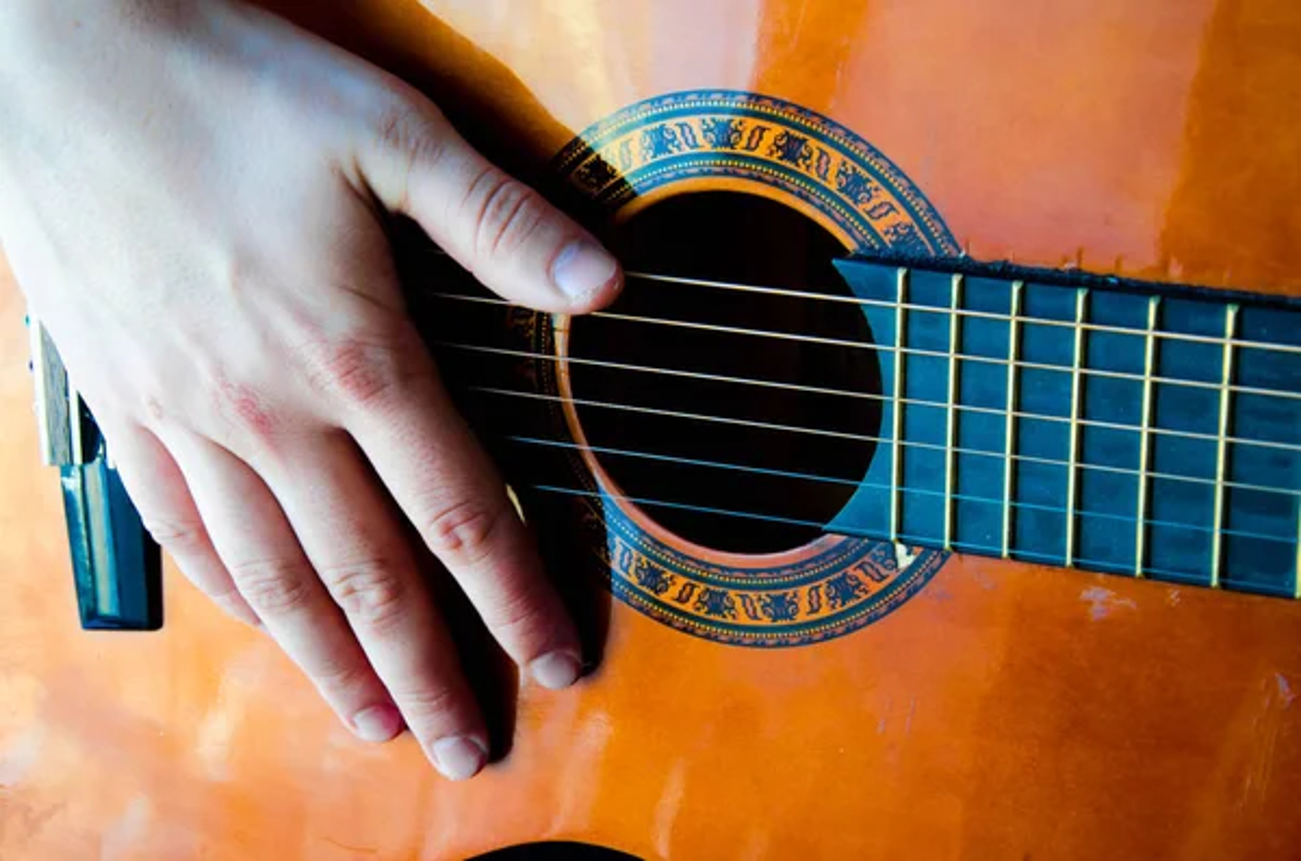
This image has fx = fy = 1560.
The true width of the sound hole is 7.8 cm.
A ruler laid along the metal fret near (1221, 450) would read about 5.6 cm.
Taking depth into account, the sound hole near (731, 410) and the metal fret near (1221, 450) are 15.2 cm apart.
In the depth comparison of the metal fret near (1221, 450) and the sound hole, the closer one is the metal fret.
